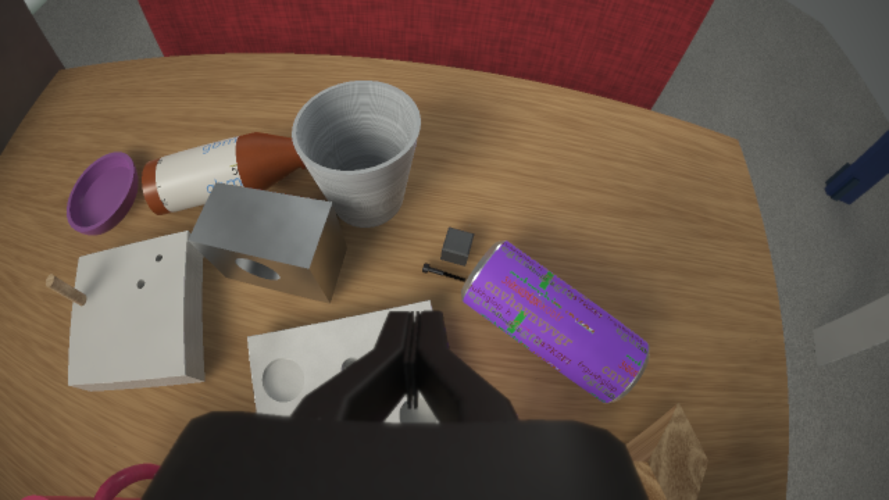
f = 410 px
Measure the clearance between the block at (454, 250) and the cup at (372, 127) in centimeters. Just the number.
4
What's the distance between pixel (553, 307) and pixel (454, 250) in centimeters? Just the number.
9
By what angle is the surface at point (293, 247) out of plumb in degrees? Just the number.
90
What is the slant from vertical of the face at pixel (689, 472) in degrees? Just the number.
53
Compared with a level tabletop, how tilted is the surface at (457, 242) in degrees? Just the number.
0
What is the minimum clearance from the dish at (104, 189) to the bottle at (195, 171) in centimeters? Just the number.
4
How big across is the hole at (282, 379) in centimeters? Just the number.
3
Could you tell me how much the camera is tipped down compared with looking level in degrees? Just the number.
64
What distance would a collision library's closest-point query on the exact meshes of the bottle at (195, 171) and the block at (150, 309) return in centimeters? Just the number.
3
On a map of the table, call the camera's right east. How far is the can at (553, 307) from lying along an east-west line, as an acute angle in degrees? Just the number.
37
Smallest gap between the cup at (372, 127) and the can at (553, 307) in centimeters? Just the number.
8
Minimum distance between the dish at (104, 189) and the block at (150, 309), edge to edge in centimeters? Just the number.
3
